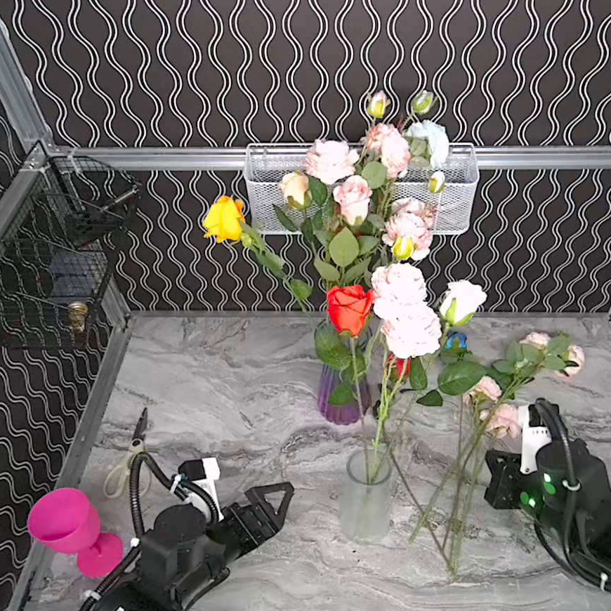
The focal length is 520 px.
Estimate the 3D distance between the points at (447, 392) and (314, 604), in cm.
41.4
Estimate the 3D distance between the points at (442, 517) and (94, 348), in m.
0.825
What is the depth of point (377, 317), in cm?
64.4
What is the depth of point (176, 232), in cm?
110.3
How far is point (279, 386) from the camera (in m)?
1.098
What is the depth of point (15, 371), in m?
0.881
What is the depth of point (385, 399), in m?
0.732
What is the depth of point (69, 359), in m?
1.051
